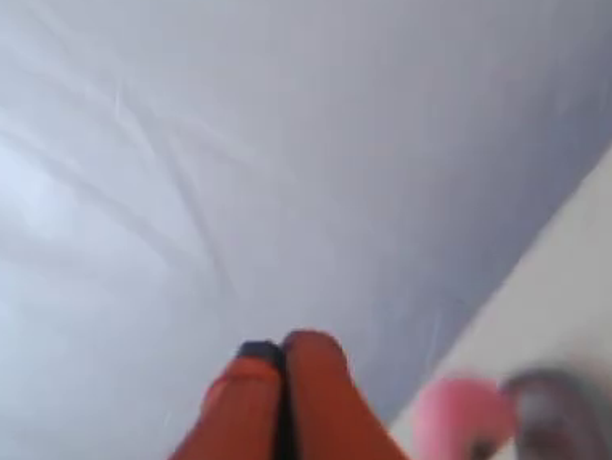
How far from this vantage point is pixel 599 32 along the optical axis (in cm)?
74.4

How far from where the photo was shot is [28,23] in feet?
2.427

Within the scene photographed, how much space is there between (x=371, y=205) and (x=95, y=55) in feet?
1.045

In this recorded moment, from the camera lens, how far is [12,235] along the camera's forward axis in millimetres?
859

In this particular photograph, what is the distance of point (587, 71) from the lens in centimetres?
76.3

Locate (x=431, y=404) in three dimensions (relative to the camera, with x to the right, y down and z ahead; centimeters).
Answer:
(8.5, 11.9, 55.2)

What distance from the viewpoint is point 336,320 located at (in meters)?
0.909

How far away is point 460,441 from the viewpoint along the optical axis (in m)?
0.531

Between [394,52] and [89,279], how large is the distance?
419 mm

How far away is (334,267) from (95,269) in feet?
0.874

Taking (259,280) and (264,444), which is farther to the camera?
(259,280)

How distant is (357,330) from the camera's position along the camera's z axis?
915mm

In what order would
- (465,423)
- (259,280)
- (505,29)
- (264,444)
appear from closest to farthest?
1. (264,444)
2. (465,423)
3. (505,29)
4. (259,280)

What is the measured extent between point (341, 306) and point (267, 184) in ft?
0.562

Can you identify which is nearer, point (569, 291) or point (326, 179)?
point (569, 291)

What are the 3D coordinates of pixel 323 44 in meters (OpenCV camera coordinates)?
(0.017, -0.179, 0.755)

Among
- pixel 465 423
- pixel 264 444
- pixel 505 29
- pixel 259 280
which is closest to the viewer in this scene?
pixel 264 444

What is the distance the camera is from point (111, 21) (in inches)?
29.23

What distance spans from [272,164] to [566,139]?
297 mm

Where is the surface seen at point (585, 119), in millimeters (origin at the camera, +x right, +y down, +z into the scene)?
(276, -109, 786)

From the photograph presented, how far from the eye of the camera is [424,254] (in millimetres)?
864

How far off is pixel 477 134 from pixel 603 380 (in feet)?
1.136

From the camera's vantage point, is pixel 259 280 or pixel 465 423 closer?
pixel 465 423
